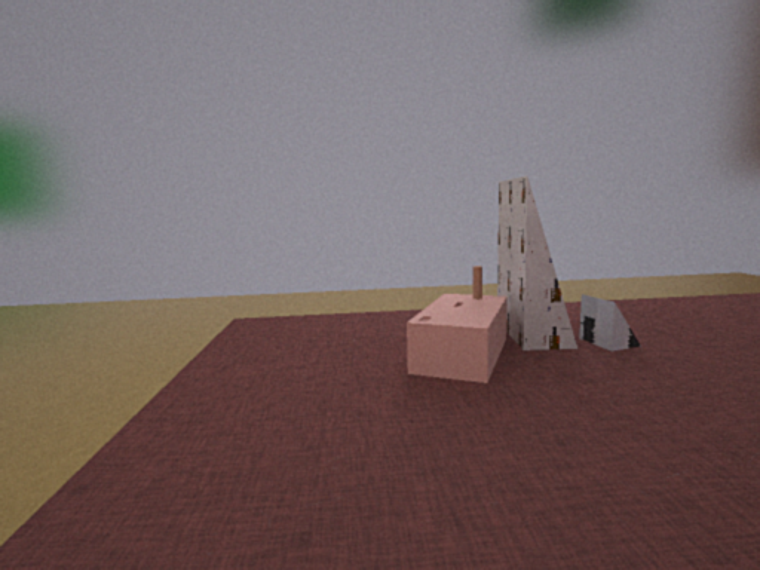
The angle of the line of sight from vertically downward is 80 degrees.
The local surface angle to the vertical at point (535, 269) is 0 degrees.
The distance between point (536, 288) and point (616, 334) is 9.4 centimetres.
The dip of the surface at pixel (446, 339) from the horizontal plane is 90 degrees.
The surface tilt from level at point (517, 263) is 90 degrees.
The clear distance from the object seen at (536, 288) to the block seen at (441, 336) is 0.7 centimetres.
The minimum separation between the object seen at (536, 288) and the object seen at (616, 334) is 1.6 centimetres.
